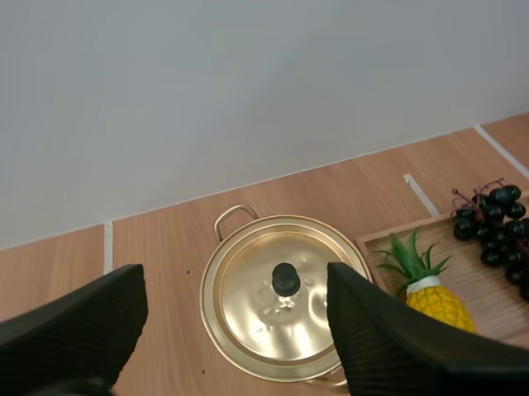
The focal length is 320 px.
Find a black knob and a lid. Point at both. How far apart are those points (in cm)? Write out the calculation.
Black knob: at (285, 278), depth: about 29.7 cm
Lid: at (263, 290), depth: about 31.6 cm
Difference in the image plane: about 2.7 cm
Depth difference = 31.6 - 29.7 = 1.9 cm
Distance = sqrt(difference in the image plane^2 + depth difference^2) = sqrt(2.7^2 + 1.9^2) = 3.3 cm
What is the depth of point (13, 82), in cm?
29.8
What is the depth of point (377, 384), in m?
0.07
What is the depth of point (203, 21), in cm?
30.0
